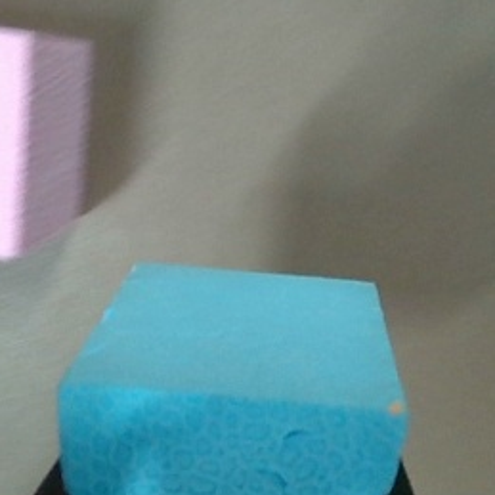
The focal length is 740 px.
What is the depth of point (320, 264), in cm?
25.7
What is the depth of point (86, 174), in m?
0.254
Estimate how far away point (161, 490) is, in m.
0.127
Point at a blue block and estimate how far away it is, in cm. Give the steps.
Location: (232, 400)
Opposite edges: (64, 467), (396, 467)
Size in pixels = 396 - 64 = 332 px
True size ~ 5.7 cm
Depth = focal length * true size / size in pixels = 740 * 5.7 / 332 = 12.7 cm
